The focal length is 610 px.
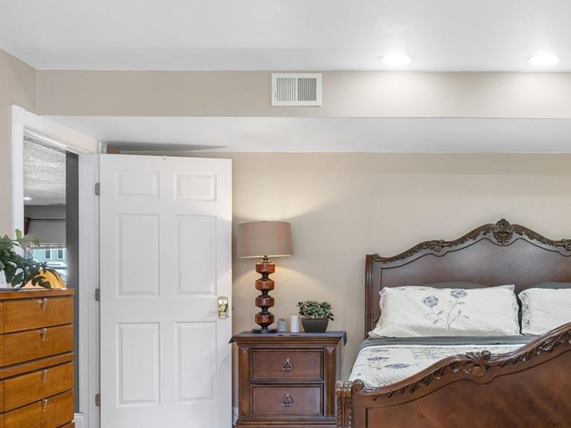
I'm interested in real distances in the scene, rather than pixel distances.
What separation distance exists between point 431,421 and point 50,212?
337 inches

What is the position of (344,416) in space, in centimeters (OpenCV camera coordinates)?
(22, 75, 222)

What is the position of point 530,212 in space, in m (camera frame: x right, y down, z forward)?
(1.76, -0.02, 4.19)

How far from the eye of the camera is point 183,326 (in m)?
4.34

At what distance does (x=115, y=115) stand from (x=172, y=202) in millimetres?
807

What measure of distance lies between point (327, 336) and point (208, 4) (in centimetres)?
213

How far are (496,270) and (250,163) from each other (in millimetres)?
1933

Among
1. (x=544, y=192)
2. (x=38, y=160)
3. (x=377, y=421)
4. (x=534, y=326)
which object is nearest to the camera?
(x=377, y=421)

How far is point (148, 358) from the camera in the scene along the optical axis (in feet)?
14.1

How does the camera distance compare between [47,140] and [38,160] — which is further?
[38,160]

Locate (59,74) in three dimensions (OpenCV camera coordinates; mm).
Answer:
(-1211, -753, 3824)

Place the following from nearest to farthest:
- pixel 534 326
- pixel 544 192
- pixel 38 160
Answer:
1. pixel 534 326
2. pixel 544 192
3. pixel 38 160

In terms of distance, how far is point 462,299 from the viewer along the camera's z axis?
3.70 metres

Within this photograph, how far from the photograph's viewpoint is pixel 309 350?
4.01 meters

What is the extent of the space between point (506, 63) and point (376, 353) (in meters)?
1.71

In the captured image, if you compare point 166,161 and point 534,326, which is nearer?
point 534,326

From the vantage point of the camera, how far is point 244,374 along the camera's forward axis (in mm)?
4057

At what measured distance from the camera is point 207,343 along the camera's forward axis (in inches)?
170

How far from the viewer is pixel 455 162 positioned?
4.33 metres

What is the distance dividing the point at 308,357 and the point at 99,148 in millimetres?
1985

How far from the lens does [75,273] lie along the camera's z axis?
4.49 meters

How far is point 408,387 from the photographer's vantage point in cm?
217

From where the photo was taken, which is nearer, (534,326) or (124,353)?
(534,326)
